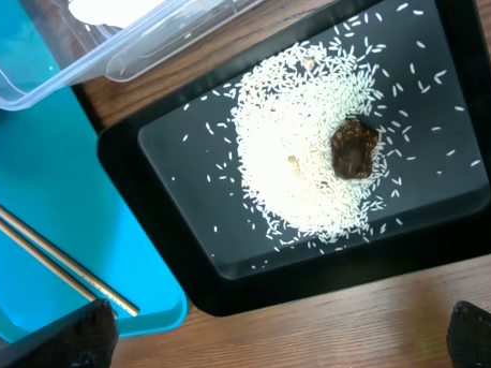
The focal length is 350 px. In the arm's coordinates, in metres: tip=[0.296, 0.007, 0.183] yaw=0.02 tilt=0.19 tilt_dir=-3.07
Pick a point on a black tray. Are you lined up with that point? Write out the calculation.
Black tray: at (456, 219)
Spot straight below the gripper: (328, 135)
Offset right in the image ≈ 0.102 m
Offset up in the image ≈ -0.061 m
Image right, in the arm's axes = (cos(yaw), sin(yaw)) = (cos(0.02), sin(0.02)) = (1.000, 0.020)
Image up, in the arm's axes = (-sin(yaw), cos(yaw)) = (-0.020, 1.000)
Move = offset right × image right + offset up × image up = 0.102 × (1.000, 0.020) + (-0.061) × (-0.020, 1.000) = (0.103, -0.059) m
New position = tip + move = (0.296, 0.007) + (0.103, -0.059) = (0.399, -0.052) m
Distance to move = √(0.103² + (-0.059)²) = 0.119 m
Lined up (within 0.02 m)? 0.119 ≥ 0.02, so no
